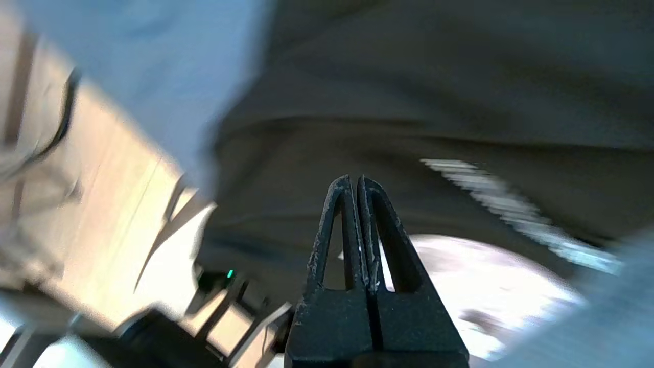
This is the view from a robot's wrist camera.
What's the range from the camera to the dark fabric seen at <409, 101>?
14.9 cm.
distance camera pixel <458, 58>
14.7 cm.
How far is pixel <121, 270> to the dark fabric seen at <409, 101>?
142.9 cm.
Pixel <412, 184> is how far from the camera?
16.0 cm.
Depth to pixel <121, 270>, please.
125.3 cm.
